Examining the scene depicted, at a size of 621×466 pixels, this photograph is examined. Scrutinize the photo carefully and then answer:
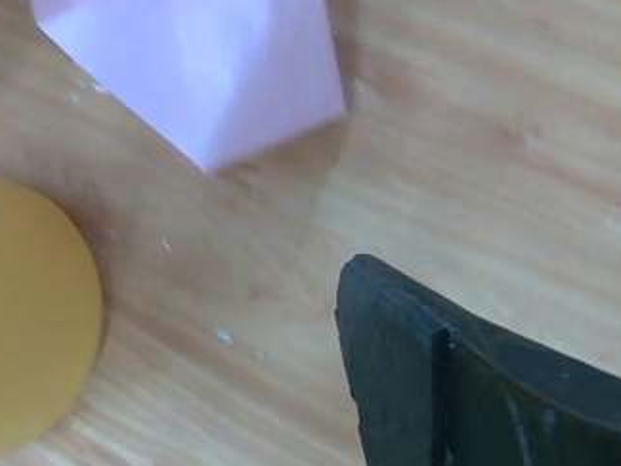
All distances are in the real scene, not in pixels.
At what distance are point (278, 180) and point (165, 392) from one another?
10.2 centimetres

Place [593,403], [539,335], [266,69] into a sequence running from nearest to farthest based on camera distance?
[593,403]
[266,69]
[539,335]

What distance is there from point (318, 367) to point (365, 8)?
152 millimetres

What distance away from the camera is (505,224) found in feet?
1.126

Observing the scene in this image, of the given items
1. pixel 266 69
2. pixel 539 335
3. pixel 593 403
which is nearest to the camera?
pixel 593 403

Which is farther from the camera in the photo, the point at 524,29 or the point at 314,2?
the point at 524,29

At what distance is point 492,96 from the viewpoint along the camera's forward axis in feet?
1.139

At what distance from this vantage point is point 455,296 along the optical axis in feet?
1.125

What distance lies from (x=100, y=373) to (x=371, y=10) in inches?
7.71

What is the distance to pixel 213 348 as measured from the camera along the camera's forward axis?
0.351 meters

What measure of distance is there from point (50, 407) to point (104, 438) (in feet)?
0.120

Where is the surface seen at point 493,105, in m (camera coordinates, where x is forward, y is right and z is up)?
(0.347, 0.071, 0.052)

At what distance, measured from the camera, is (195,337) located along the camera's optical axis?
0.352 m

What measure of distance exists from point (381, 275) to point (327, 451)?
227 mm

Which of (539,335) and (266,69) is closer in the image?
(266,69)

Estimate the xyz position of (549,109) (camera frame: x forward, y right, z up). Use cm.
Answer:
(34.5, 9.1, 4.9)

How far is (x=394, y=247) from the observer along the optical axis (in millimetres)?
347

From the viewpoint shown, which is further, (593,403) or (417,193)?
(417,193)

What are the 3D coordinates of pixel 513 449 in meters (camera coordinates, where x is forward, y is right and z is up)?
(0.086, 0.019, -0.021)

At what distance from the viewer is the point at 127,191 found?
36.1 centimetres

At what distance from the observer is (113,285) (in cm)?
35.8

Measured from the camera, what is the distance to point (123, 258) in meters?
0.358

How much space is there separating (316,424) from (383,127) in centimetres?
12.4
